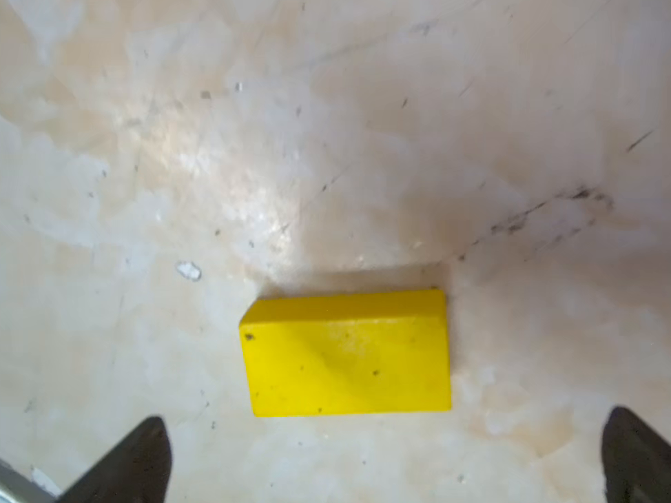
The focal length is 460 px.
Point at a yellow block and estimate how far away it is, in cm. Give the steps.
Position in the image: (336, 354)
Edges: (244, 361), (447, 349)
Size in the image = √((447 − 244)² + (361 − 349)²) = 203 px
Actual size ≈ 6.0 cm
Distance from the camera = focal length × actual size / size in the image = 460 × 6.0 / 203 = 13.6 cm
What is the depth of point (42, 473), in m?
0.169
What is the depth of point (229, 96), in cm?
13.5
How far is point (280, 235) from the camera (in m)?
0.143
